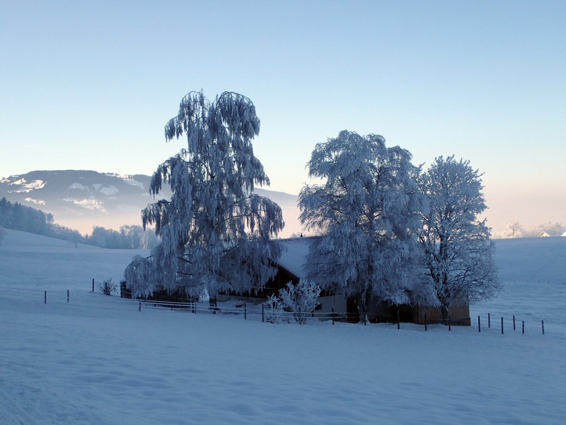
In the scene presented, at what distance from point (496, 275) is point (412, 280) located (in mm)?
5046

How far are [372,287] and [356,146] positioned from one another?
8.21 meters

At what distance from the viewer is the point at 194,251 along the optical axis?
89.6 feet

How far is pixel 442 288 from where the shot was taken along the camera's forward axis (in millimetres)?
28516

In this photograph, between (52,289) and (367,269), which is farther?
(52,289)

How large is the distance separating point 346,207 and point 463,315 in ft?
37.3

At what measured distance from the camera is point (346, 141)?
27.5 metres

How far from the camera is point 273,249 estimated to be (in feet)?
93.7

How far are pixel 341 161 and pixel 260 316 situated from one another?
10150 millimetres

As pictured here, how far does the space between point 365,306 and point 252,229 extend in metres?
8.22

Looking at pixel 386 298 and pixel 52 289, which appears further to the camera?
pixel 52 289

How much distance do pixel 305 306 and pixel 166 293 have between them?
12538 millimetres

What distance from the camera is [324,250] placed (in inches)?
1092

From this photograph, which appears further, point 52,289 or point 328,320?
point 52,289

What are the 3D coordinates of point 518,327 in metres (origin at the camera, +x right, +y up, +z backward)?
(15.22, -7.44, -30.44)

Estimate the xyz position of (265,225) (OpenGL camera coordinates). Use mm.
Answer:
(-1067, -762, -28219)

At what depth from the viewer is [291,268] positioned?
30.4 meters

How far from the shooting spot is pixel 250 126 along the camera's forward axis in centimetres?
2836

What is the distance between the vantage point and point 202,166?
28.3 meters

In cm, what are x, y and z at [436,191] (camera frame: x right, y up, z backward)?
(946, 131, -2914)

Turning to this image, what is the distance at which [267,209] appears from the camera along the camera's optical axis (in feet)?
93.0
